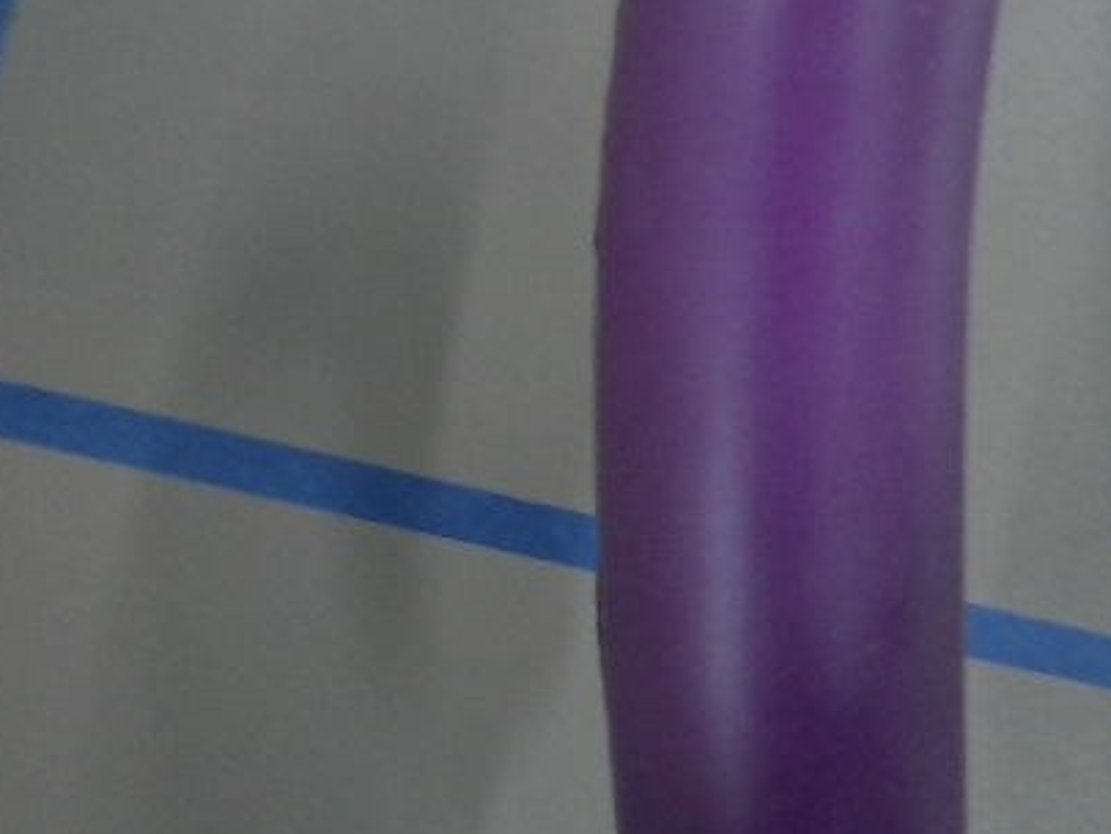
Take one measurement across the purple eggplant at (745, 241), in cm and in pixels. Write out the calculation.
Real size: about 3.1 cm
Edges: (596, 230), (965, 259)
Size in pixels = sqrt((965 - 596)^2 + (259 - 230)^2) = 370 px
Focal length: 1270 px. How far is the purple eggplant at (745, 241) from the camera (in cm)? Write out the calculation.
Depth = focal length * real size / size in pixels = 1270 * 3.1 / 370 = 10.6 cm
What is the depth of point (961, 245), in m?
0.107
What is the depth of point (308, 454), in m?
0.225
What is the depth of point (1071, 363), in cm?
24.8
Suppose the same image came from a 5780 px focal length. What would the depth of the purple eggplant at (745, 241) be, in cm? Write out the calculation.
Depth = focal length * real size / size in pixels = 5780 * 3.1 / 370 = 48.4 cm
